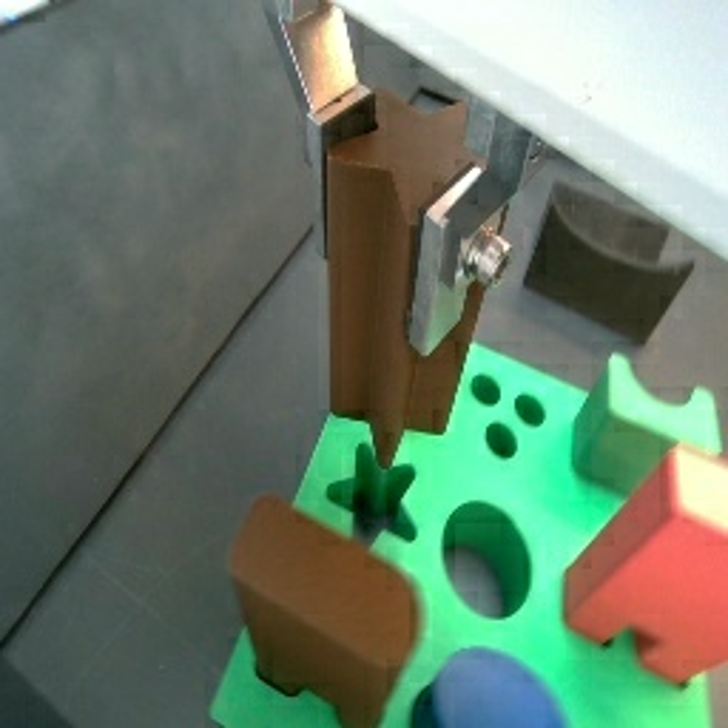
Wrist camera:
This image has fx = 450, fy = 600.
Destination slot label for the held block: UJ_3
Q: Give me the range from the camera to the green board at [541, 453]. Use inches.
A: 11.4
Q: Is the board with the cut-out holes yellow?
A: No, it's green.
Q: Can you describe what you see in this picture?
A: Your metal gripper fingers hold a brown star-shaped block above a green board with shaped holes, with brown, blue, red and green pieces on the board and a dark curved piece behind it.
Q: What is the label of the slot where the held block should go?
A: UJ_3
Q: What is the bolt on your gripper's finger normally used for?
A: Fastening parts together
